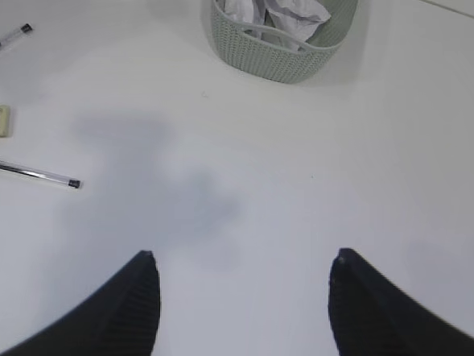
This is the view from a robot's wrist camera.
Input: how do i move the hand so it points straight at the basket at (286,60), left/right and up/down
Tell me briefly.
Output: Translate 0.053 m right and 0.013 m up.
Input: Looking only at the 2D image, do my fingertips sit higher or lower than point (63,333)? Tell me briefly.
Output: In the 2D image, the fingertips appear higher than point (63,333).
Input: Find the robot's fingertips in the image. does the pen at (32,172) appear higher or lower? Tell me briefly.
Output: The pen at (32,172) is higher in the image.
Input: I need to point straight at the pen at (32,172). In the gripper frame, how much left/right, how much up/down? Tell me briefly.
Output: Go 0.205 m left and 0.086 m down.
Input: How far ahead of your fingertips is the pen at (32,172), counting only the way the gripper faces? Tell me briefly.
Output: About 0.270 m, forward only.
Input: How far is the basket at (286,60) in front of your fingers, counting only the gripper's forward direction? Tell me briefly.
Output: About 0.338 m.
